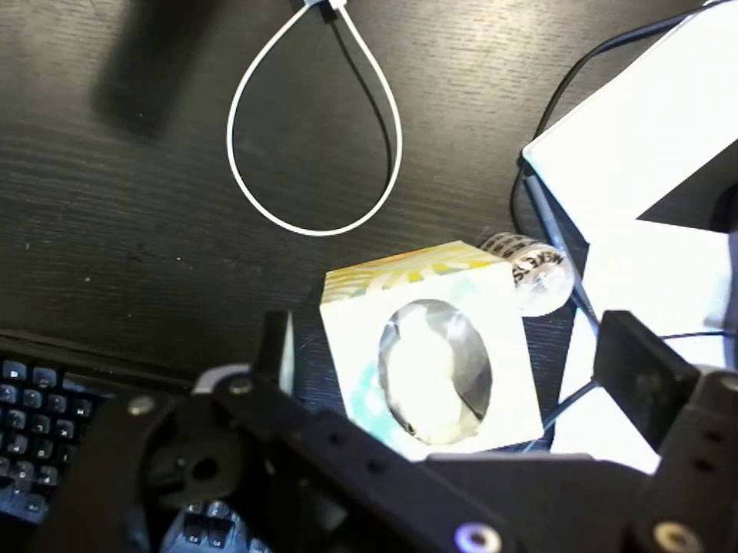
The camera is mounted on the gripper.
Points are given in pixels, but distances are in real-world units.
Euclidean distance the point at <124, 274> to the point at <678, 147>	0.45 meters
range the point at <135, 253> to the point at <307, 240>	0.14 meters
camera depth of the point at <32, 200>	0.43 meters
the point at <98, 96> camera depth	0.42 meters
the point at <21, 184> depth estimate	0.43 meters
